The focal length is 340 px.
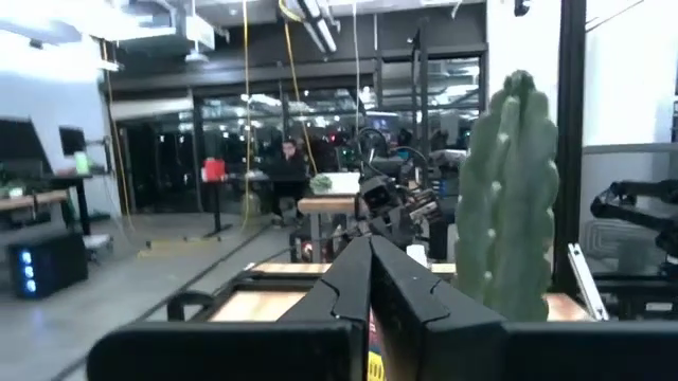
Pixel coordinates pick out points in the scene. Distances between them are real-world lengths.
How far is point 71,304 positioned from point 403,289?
12.276ft

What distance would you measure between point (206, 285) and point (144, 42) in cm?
370.7

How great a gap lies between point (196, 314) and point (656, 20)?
319.3cm

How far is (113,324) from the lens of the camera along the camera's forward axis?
2485 mm

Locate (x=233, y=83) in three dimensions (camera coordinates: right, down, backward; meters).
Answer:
(-1.643, -1.695, -5.224)

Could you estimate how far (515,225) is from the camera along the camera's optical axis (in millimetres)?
230

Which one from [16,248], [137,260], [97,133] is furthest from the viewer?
[97,133]

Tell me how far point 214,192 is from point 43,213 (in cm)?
193.4

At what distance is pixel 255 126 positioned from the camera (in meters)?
5.29

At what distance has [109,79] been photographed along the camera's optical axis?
537.4 centimetres

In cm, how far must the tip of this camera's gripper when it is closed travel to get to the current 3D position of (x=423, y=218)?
51.5

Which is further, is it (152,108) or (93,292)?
(152,108)

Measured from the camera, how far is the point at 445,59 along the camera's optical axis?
4750 millimetres

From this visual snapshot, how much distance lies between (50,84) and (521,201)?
6060 mm

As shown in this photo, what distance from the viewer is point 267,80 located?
5.16 meters

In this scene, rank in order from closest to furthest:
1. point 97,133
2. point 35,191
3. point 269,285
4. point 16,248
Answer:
point 269,285 → point 16,248 → point 35,191 → point 97,133

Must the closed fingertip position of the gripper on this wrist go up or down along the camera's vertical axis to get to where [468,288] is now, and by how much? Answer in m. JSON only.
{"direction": "down", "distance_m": 0.053}

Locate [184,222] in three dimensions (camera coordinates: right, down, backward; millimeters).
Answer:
(-2558, 474, -5594)

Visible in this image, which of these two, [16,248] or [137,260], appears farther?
[137,260]

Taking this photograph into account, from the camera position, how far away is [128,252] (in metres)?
4.24

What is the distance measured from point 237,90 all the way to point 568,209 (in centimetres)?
526.3

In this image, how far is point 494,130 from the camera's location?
0.24 m

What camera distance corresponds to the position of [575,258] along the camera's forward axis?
67.6 centimetres

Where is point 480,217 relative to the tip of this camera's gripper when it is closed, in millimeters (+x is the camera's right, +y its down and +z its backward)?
(91, -2, -138)

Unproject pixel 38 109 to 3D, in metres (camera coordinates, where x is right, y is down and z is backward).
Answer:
(-3.909, -1.091, -4.381)

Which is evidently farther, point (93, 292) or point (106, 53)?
point (106, 53)

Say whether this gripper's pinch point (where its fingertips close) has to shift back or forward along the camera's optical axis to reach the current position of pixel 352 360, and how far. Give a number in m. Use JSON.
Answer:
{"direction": "back", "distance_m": 0.073}
